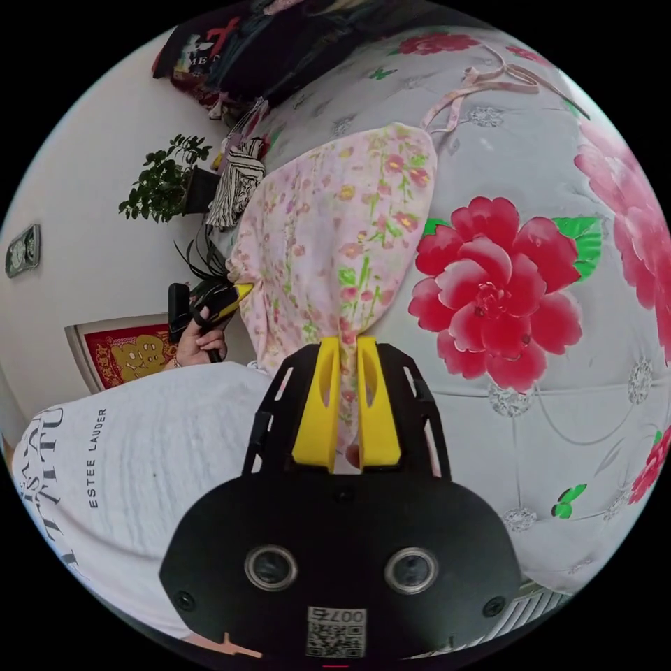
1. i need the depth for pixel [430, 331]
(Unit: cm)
Roughly 13.5 cm.
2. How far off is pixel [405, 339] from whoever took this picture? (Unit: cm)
Roughly 15.1 cm.
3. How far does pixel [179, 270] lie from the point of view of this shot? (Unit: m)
Roughly 0.952 m.
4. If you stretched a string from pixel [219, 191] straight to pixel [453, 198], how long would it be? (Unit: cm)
Roughly 73.4 cm.
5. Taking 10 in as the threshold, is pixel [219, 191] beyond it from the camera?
Yep.
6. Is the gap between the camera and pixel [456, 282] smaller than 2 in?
Nope.
